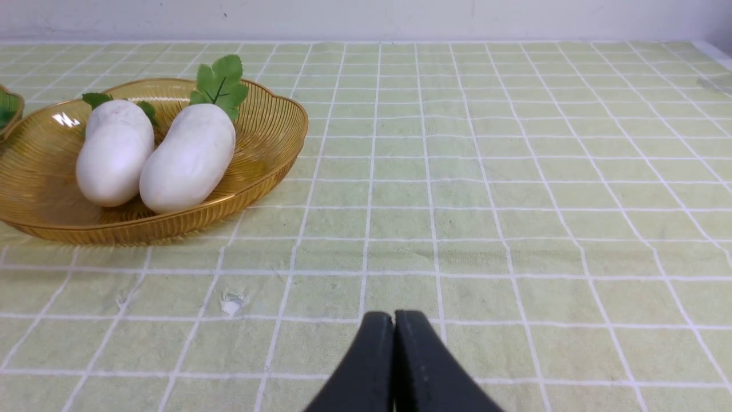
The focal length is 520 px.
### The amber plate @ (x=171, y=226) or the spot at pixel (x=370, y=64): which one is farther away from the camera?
The spot at pixel (x=370, y=64).

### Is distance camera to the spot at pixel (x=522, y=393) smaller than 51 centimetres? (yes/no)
Yes.

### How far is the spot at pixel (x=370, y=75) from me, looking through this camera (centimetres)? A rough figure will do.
62 centimetres.

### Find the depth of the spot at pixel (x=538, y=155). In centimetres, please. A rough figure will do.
46 centimetres.

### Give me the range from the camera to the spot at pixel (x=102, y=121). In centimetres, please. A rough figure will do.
40 centimetres.

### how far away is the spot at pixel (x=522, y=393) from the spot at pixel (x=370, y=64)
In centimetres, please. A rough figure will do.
49 centimetres.

